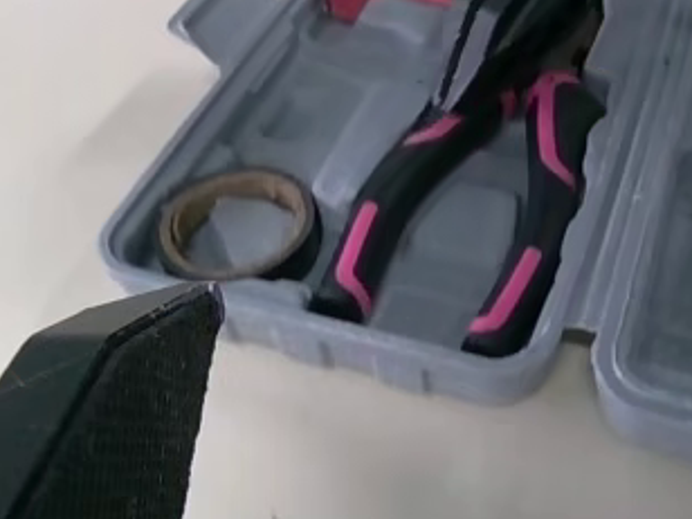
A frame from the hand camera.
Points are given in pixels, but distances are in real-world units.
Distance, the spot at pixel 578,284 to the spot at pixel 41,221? 15.3 cm
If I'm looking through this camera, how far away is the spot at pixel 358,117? 26.3 cm
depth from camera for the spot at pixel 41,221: 26.2 cm
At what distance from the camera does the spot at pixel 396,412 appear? 20.8 cm
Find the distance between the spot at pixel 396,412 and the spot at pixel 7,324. 10.5 cm
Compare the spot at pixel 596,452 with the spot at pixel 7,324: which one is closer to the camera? the spot at pixel 596,452
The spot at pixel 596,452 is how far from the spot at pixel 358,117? 12.2 cm
